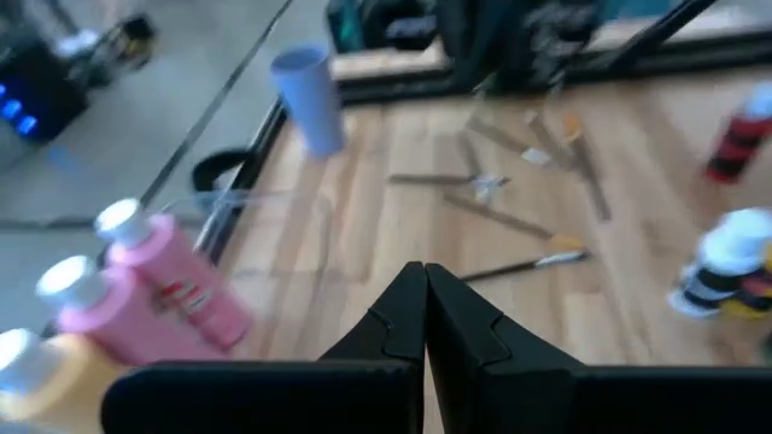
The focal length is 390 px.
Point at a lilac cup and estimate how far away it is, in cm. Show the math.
Pixel: (317, 100)
Edges: (296, 47), (321, 158)
Size in the image = √((321 - 296)² + (158 - 47)²) = 114 px
True size ≈ 14.7 cm
Distance = focal length × true size / size in the image = 390 × 14.7 / 114 = 50.3 cm
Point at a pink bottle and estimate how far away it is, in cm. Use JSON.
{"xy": [151, 247], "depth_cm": 27.4}
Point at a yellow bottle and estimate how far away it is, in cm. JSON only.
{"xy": [60, 373], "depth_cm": 21.5}
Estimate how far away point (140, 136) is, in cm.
254.8
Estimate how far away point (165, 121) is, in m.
2.640
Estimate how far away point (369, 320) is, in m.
0.071
